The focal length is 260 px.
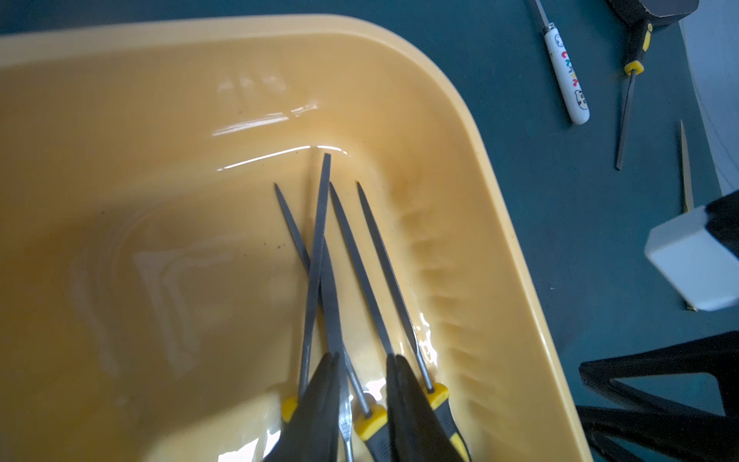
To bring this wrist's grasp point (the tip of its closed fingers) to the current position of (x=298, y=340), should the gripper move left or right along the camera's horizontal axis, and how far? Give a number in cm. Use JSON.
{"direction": "left", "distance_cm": 3.3}

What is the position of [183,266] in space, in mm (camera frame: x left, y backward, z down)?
(79, -111, 16)

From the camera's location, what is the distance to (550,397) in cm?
9.9

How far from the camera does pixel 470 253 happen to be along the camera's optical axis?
112 millimetres

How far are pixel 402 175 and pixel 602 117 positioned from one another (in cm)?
25.5

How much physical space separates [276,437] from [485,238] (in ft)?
0.406

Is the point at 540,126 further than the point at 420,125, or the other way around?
the point at 540,126

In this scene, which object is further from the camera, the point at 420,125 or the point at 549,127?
the point at 549,127

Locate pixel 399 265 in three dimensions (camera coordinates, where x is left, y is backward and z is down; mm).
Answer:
(-18, -147, 21)

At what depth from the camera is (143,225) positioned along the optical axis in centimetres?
10.7

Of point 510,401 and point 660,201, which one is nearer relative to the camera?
point 510,401

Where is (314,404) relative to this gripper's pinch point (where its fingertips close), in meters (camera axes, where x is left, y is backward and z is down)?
(0.014, 0.025, -0.005)

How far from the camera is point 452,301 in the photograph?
0.132 m

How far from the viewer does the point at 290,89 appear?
0.098 m

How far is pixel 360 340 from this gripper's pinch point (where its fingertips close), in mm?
41

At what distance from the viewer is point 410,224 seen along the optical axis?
0.141 meters

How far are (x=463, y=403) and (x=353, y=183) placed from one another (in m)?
0.131

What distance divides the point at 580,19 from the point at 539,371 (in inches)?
12.86

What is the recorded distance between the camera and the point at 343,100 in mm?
111

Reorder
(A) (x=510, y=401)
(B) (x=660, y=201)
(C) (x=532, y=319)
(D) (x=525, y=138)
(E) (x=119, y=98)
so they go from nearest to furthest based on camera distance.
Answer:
(E) (x=119, y=98), (C) (x=532, y=319), (A) (x=510, y=401), (D) (x=525, y=138), (B) (x=660, y=201)

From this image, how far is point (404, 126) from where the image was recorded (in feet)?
0.375

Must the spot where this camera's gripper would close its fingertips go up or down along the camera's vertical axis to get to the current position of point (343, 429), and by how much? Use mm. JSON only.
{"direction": "down", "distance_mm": 42}

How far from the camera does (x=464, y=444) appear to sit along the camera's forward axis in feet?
0.473

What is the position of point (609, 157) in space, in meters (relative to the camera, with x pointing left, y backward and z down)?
(-0.235, -0.250, -0.062)

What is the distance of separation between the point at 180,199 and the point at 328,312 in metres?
0.083

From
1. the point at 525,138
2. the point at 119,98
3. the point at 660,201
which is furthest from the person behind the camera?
the point at 660,201

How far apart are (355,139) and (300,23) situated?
6.2 centimetres
